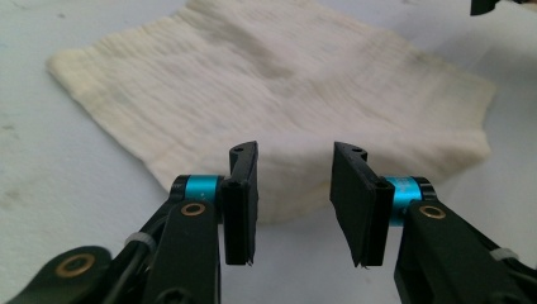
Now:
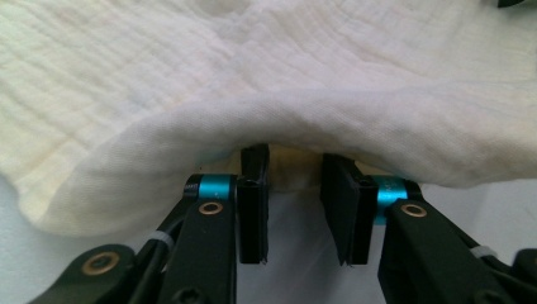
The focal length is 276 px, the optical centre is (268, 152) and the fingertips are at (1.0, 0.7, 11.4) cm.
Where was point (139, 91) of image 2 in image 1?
[221, 120]
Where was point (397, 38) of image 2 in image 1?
[389, 104]
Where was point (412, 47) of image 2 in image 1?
[399, 111]
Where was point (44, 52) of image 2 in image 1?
[158, 90]
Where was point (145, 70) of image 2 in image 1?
[223, 107]
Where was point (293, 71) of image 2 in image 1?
[321, 118]
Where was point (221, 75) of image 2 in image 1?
[273, 115]
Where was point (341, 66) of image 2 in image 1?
[352, 118]
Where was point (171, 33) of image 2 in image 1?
[240, 86]
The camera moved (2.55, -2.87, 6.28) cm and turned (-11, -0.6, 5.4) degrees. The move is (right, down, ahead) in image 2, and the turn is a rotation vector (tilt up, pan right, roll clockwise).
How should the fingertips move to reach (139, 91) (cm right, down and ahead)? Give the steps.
Match in image 1: (221, 120)
Lens distortion: small
With the camera's turn undone = (221, 120) rotated by (11, 0.6, -5.4) degrees = (217, 69)
Disparity in x = 217 - 139 = 78 px
Pixels from centre = 217 - 268 = -51 px
Depth = (focal length * move right - pixels from centre * move ahead) / disparity = (276 * 2.55 - (-51) * 6.28) / 78 = (703.8 - (-320.28)) / 78 = 1024.08 / 78 = 13.1 cm
Right of the camera = (x - centre x) * depth / focal length = (139 - 268) * 13.1 / 276 = -6.1 cm
Down from the camera = (y - centre y) * depth / focal length = (91 - 152) * 13.1 / 276 = -2.9 cm
Offset = (right, down, depth) - fingertips = (-6.1, -2.9, 13.1) - (1.0, 0.7, 11.4) = (-7.1, -3.6, 1.7) cm
Between the fingers? no
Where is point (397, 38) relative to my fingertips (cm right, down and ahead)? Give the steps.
Match in image 1: (389, 104)
Lens distortion: small
With the camera's turn undone = (389, 104) rotated by (11, 0.6, -5.4) degrees = (392, 34)
Disparity in x = 392 - 397 = -5 px, too small to triangulate
Depth: about 15.8 cm
Right of the camera = (x - centre x) * depth / focal length = (397 - 268) * 15.8 / 276 = 7.4 cm
Down from the camera = (y - centre y) * depth / focal length = (38 - 152) * 15.8 / 276 = -6.5 cm
Offset = (right, down, depth) - fingertips = (7.4, -6.5, 15.8) - (1.0, 0.7, 11.4) = (6.4, -7.2, 4.4) cm
Between the fingers? no
